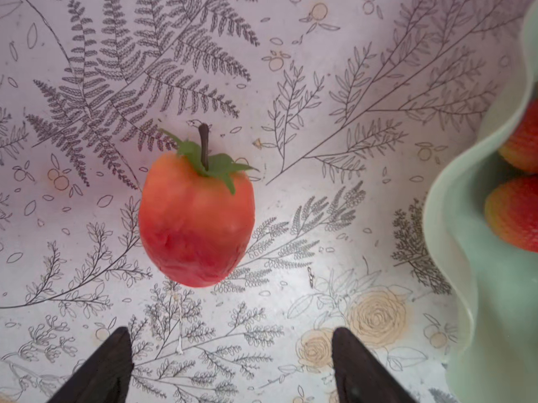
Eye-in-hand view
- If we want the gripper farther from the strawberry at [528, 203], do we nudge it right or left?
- left
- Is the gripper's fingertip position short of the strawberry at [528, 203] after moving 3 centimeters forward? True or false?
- true
